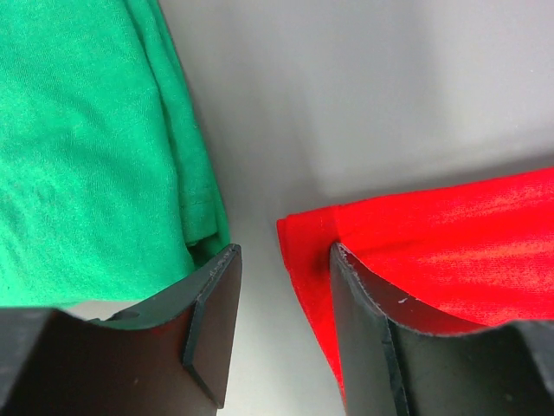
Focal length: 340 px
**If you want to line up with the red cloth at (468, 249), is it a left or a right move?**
Going by the photo, right.

